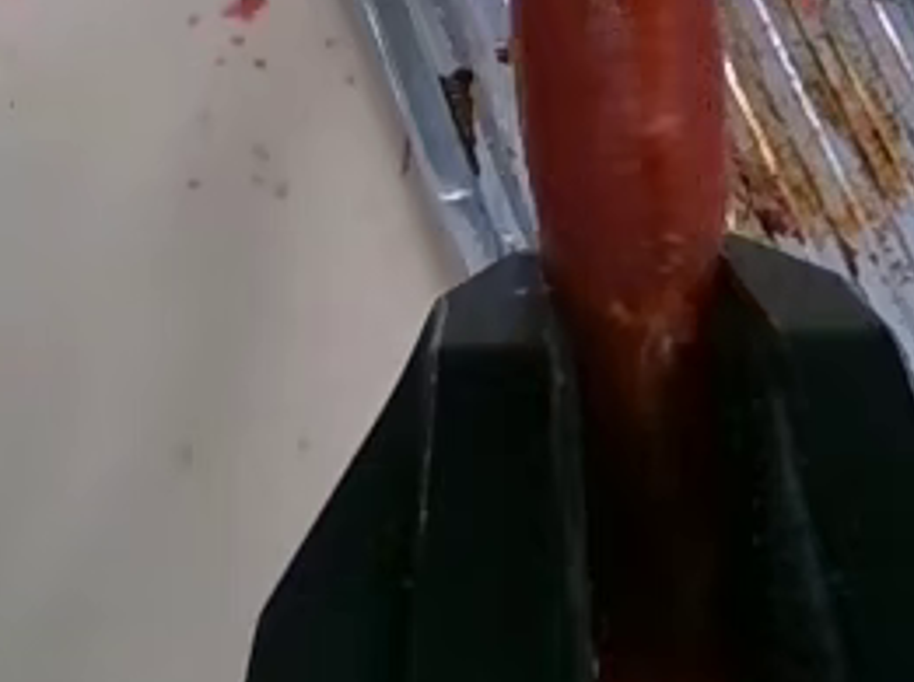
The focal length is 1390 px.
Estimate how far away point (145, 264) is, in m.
0.237
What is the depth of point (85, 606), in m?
0.215
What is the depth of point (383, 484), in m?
0.072
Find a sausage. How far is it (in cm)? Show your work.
Location: (621, 61)
Edges: (526, 162), (722, 156)
Size in the image = √((722 − 526)² + (162 − 156)²) = 196 px
Actual size ≈ 1.3 cm
Depth = focal length × actual size ÷ size in the image = 1390 × 1.3 ÷ 196 = 9.2 cm
